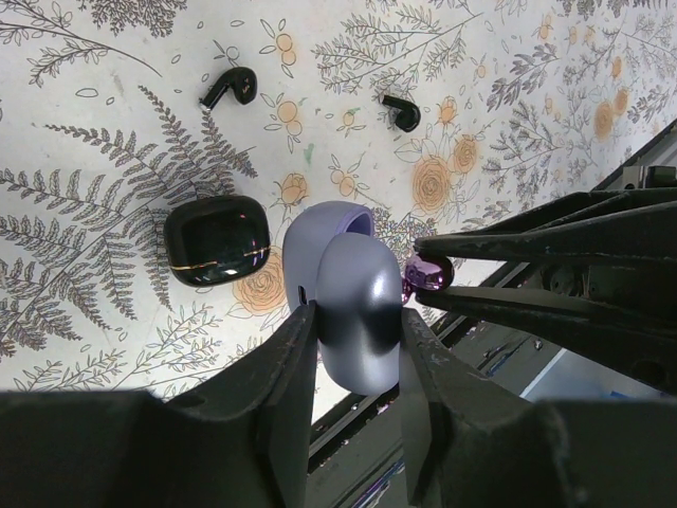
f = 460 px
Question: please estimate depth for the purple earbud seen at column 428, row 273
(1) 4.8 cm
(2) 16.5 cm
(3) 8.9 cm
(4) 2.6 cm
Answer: 2

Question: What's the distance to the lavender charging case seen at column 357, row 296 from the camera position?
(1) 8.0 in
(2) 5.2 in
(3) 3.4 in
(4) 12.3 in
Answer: 2

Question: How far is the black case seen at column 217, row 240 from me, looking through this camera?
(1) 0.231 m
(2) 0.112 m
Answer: 1

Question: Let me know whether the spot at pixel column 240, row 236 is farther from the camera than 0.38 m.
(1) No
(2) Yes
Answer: 1

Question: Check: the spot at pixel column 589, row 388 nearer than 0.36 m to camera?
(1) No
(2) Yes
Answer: 1

